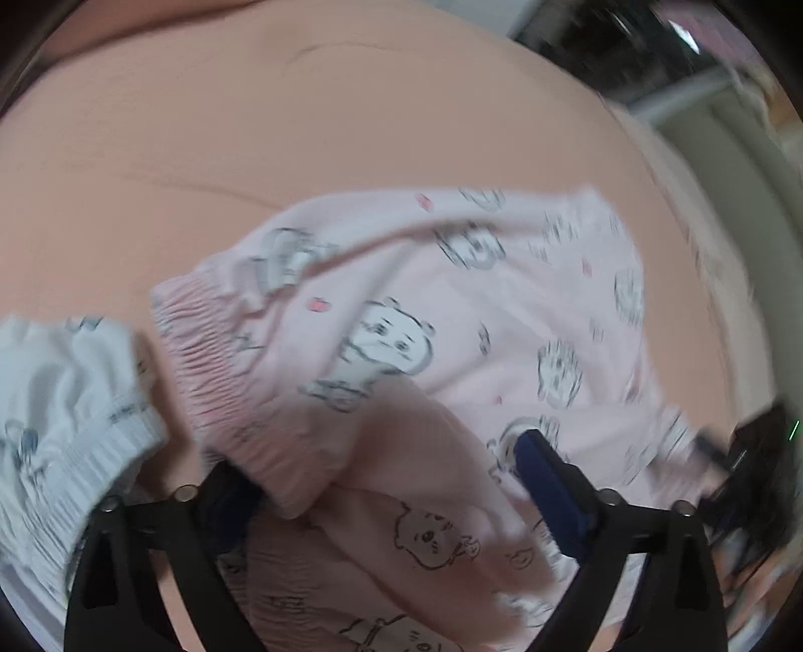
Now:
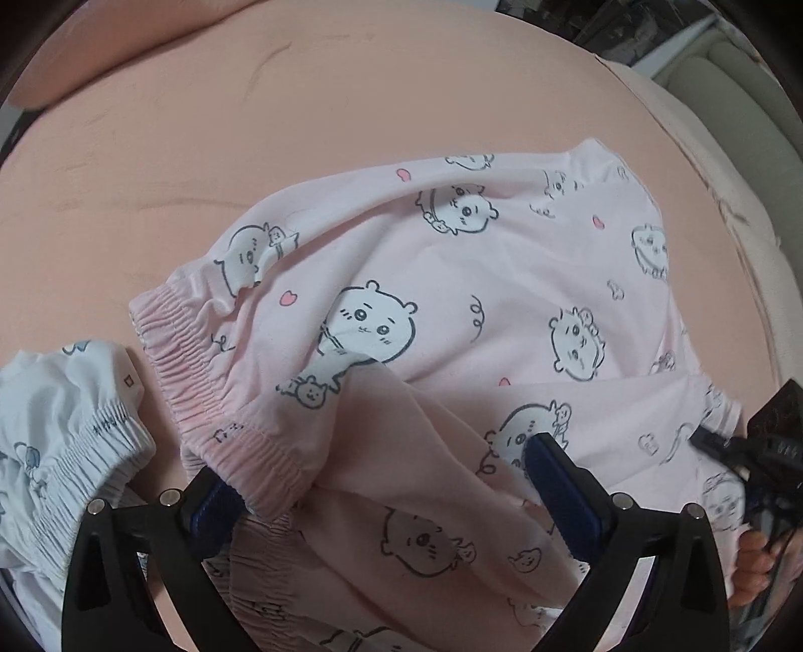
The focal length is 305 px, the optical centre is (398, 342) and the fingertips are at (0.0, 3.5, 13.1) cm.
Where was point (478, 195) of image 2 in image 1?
[487, 231]
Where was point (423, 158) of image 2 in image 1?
[439, 188]
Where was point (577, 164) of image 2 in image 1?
[574, 211]
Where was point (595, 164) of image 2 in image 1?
[590, 213]
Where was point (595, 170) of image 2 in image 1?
[589, 218]
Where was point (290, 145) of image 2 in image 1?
[310, 152]
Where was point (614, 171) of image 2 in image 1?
[605, 221]
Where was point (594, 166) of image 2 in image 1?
[588, 215]
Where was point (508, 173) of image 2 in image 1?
[515, 215]
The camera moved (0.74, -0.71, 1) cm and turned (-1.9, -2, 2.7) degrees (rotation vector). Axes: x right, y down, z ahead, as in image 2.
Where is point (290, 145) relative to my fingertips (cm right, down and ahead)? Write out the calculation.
In image 1: (310, 152)
Lens distortion: too large to triangulate
Depth by eye ≈ 13.6 cm
Right of the camera ≈ -6.0 cm
Down from the camera ≈ -10.9 cm
From the fingertips = (right, down, depth) - fingertips = (-6.0, -10.9, 13.6) - (0.0, 3.5, 13.1) = (-6.0, -14.4, 0.5) cm
Would closing now pinch that exact spot? no
